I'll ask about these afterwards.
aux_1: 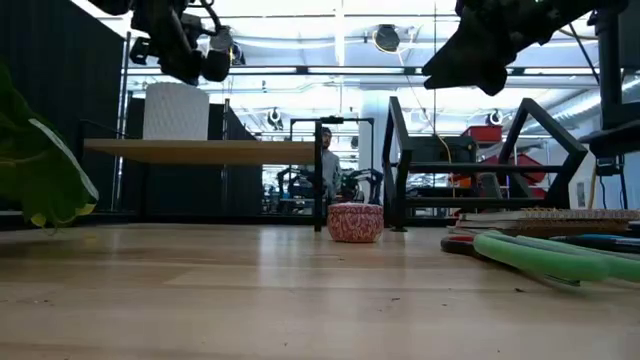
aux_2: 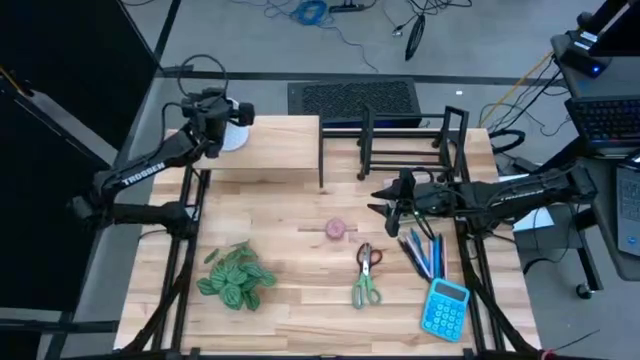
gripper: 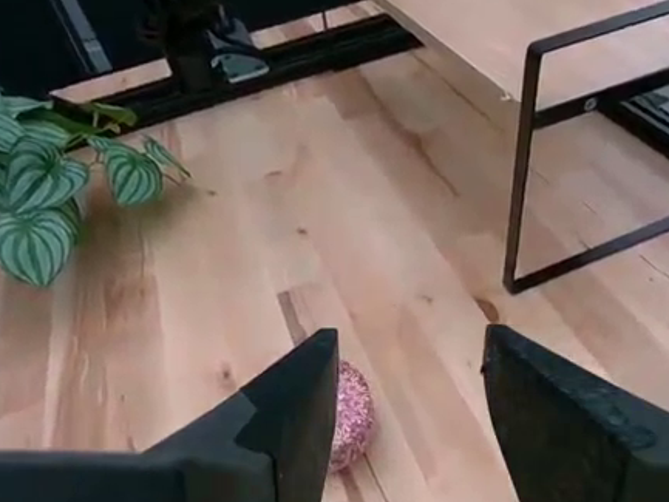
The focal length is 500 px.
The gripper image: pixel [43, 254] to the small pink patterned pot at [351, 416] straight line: 0.273 m
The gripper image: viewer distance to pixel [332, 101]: 0.588 m
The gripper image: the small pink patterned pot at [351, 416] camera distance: 0.270 m
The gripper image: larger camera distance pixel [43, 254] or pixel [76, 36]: Pixel [76, 36]
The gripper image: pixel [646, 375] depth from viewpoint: 0.294 m
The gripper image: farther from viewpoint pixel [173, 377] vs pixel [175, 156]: Pixel [175, 156]
